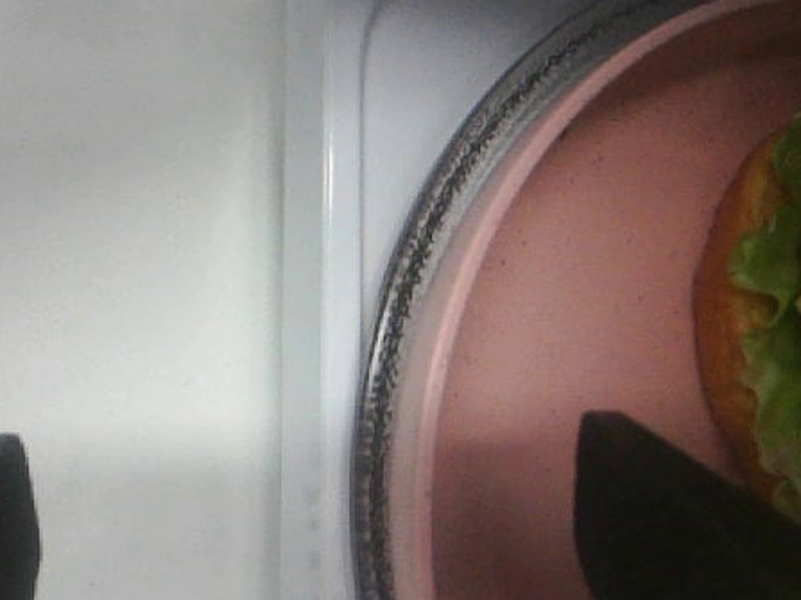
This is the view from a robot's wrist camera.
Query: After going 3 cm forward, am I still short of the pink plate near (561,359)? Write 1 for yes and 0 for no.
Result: 1
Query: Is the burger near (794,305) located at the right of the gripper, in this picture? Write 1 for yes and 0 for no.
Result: 1
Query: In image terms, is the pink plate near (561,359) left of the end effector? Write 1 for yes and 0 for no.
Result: 0
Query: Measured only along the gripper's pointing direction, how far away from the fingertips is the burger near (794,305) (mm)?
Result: ~45 mm
